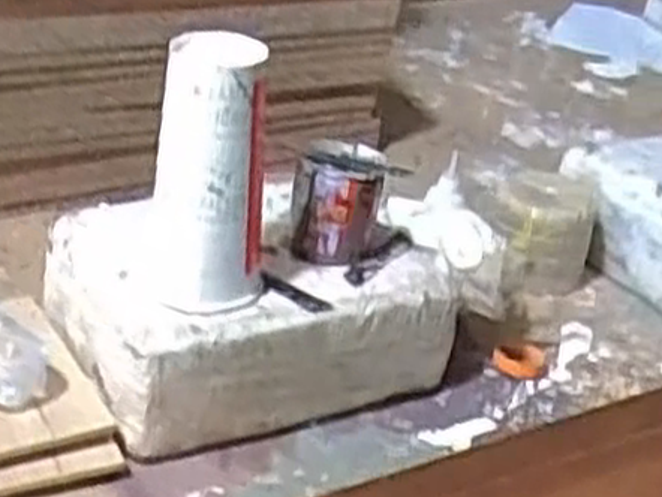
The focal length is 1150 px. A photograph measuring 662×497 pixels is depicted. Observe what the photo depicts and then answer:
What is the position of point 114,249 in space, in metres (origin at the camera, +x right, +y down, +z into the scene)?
(-0.158, 0.000, 0.832)

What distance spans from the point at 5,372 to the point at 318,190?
25.7 cm

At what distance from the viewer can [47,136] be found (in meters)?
1.069

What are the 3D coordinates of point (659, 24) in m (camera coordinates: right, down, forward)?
(0.482, -0.328, 1.755)

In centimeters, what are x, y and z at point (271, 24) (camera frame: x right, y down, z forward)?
(-5.9, -22.2, 115.3)

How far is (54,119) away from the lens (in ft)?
3.485

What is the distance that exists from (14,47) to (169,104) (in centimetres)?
32.5

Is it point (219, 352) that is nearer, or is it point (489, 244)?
point (219, 352)

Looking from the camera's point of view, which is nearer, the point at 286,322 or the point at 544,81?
the point at 286,322

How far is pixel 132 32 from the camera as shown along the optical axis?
1.042 meters

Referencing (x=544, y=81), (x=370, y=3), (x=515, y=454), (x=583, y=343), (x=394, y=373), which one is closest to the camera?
(x=515, y=454)

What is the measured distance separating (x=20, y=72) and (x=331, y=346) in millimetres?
411

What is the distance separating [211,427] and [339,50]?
1.730 feet

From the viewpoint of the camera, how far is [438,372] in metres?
0.895

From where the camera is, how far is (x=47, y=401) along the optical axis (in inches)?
30.74

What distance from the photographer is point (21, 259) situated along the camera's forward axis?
1.015 metres

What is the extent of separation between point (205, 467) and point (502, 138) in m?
0.740

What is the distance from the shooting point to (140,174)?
3.745 ft

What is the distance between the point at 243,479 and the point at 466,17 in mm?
1088

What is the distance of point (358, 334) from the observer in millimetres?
825

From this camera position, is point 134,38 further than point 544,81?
No

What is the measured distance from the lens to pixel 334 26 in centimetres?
117.6

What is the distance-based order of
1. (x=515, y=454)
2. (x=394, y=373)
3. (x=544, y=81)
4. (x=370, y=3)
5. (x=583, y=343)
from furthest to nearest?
(x=544, y=81)
(x=370, y=3)
(x=583, y=343)
(x=394, y=373)
(x=515, y=454)
